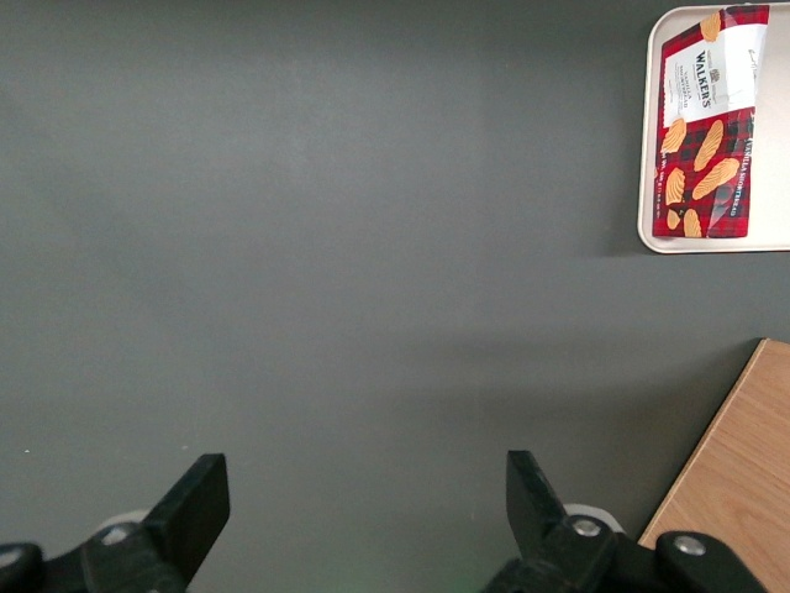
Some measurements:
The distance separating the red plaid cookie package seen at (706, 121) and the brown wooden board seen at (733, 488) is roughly 40 centimeters.
